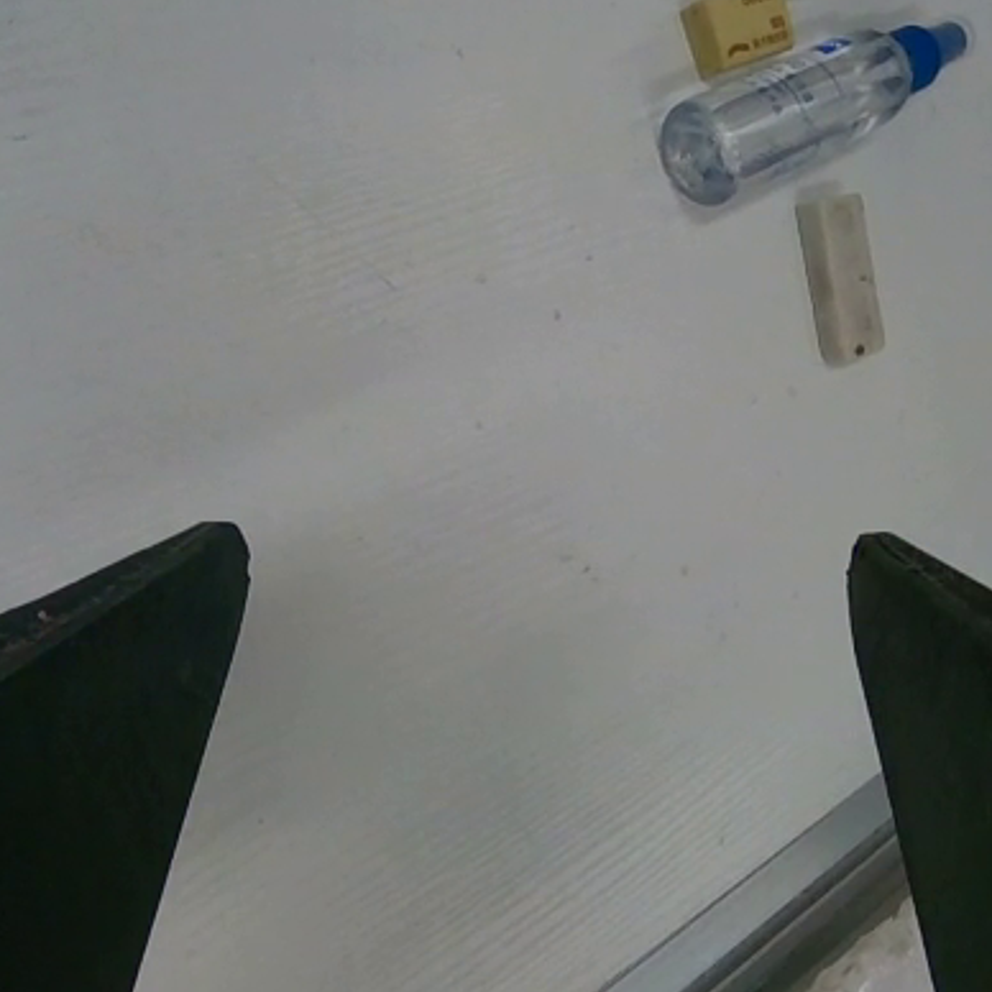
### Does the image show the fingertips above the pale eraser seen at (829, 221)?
no

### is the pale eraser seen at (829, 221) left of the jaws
no

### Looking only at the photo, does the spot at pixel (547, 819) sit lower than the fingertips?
yes

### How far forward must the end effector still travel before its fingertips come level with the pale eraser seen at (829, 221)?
approximately 17.8cm

